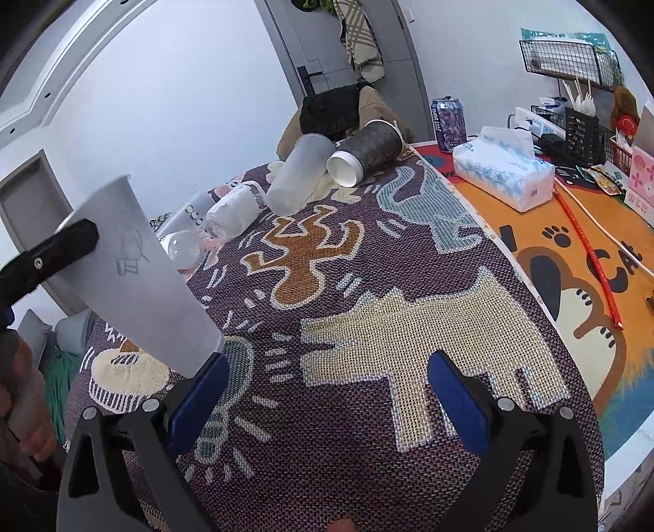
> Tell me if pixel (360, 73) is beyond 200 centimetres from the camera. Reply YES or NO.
NO
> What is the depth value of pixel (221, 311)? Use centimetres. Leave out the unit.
26.6
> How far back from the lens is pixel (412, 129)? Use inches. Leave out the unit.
59.1
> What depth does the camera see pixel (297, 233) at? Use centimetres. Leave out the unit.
33.5
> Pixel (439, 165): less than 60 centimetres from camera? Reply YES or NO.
YES
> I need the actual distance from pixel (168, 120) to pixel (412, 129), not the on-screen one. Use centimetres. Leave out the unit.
184.2
